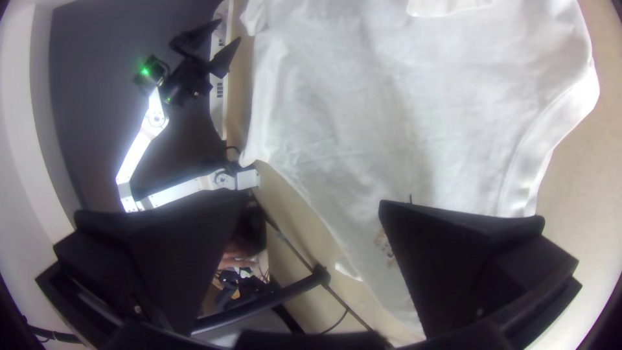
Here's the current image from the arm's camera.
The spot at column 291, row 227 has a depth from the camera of 0.482m.
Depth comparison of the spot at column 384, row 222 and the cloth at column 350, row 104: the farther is the cloth at column 350, row 104.
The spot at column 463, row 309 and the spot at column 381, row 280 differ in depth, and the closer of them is the spot at column 463, row 309.
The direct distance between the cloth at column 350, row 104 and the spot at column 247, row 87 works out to 0.386m.
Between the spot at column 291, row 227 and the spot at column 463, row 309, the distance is 0.468m.
